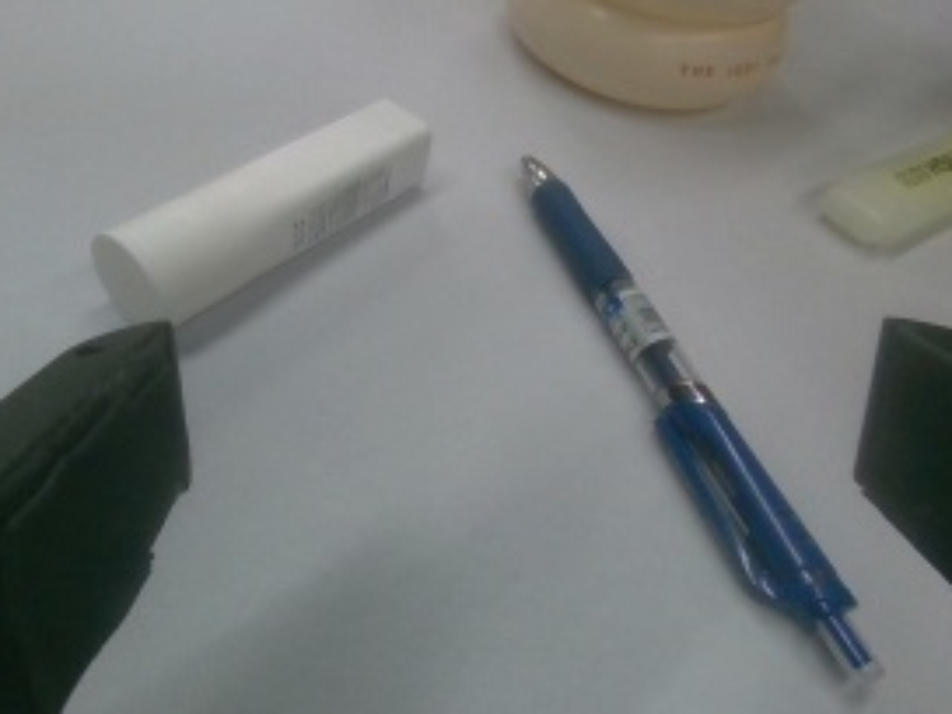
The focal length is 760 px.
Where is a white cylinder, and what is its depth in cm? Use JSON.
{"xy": [267, 208], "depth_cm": 17.3}
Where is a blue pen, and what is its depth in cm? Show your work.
Position in the image: (684, 411)
Edge pixels: (525, 190), (861, 676)
Span in pixels = √((861 - 525)² + (676 - 190)²) = 591 px
Real span ≈ 13.6 cm
Distance = focal length · real span / span in pixels = 760 · 13.6 / 591 = 17.5 cm
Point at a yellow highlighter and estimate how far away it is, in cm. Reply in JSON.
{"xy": [943, 180], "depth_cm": 23.7}
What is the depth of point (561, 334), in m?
0.186
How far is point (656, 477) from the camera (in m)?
0.162
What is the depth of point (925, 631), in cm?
14.6
